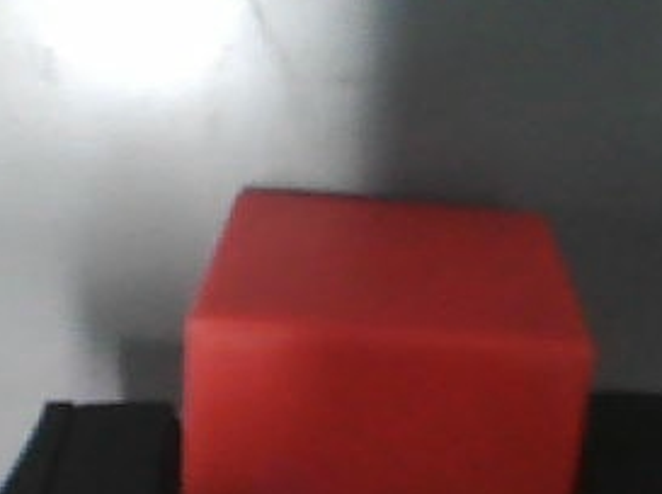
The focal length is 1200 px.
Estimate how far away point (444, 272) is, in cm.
11.3
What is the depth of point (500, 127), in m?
0.137
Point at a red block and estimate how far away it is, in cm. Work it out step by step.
Position in the image: (394, 354)
Edges: (185, 421), (577, 448)
Span in pixels = √((577 - 185)² + (448 - 421)²) = 393 px
True span ≈ 3.3 cm
Depth = focal length × true span / span in pixels = 1200 × 3.3 / 393 = 10.1 cm
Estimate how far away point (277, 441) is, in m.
0.101
